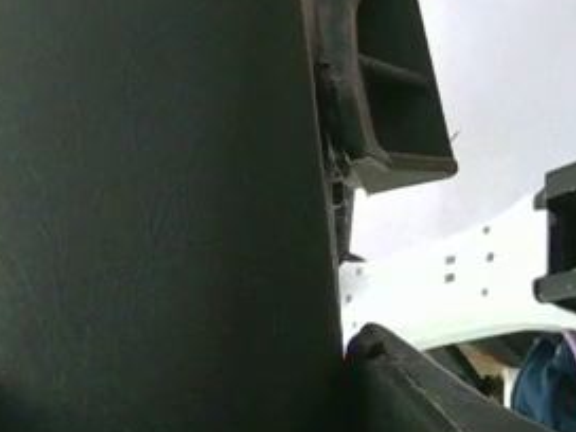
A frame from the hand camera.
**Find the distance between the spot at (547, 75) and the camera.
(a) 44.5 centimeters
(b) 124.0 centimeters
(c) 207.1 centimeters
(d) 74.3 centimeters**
(d)

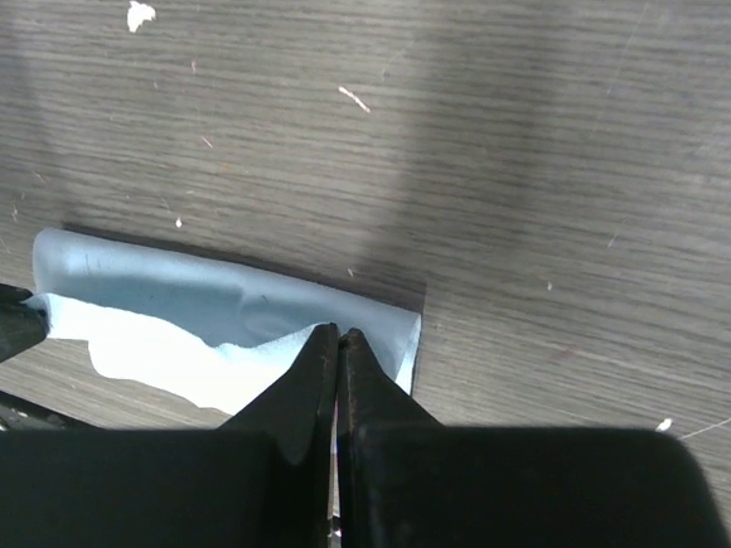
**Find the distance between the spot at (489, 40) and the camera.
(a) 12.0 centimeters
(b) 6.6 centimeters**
(a)

